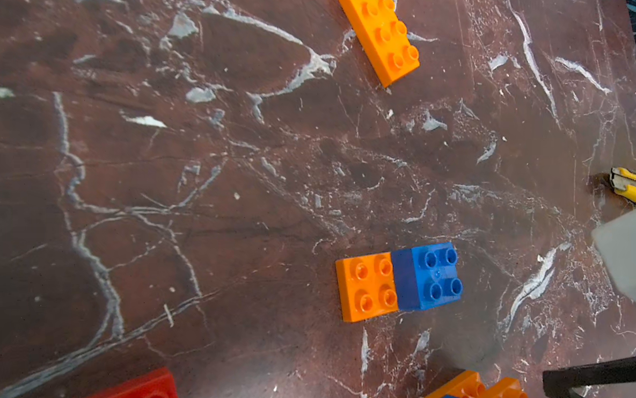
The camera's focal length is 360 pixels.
Along the viewing direction, how far away is the spot at pixel [236, 63] (inches)? Answer in JSON. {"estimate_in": 7.8}
The spot at pixel [593, 11] — depth (inches)? Answer in JSON. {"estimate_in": 17.6}
Depth reading at the spot at pixel [186, 162] (inches)? Answer in JSON. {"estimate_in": 6.9}
The spot at pixel [622, 9] or the spot at pixel [586, 189]: which one is nearer the camera? Answer in JSON. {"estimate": "spot at pixel [586, 189]"}
How much distance separates the camera from the spot at pixel [577, 159] (inches)? Answer in JSON. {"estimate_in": 14.0}
